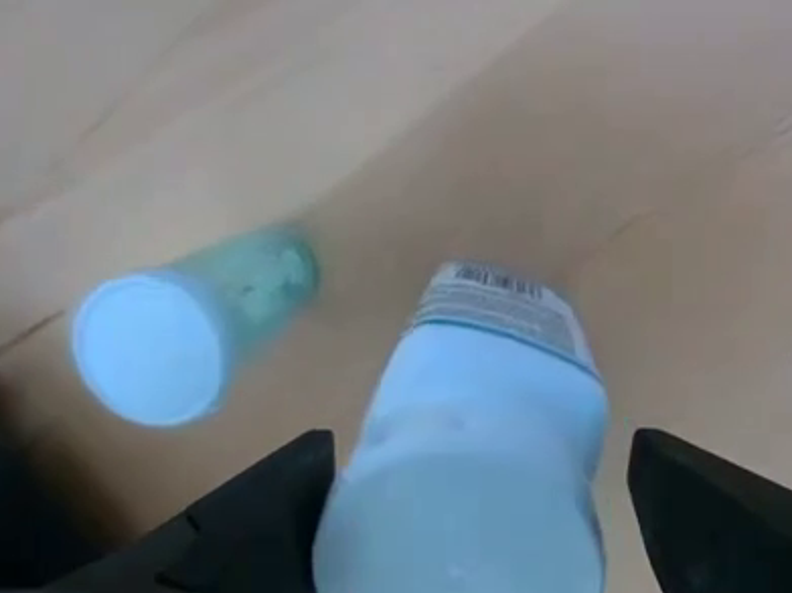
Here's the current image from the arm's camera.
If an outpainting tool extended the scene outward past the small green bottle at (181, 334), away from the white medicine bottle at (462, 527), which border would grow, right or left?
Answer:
left
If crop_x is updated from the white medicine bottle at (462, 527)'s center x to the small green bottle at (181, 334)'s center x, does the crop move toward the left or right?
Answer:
left
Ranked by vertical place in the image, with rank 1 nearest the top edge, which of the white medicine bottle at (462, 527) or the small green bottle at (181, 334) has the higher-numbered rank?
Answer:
the white medicine bottle
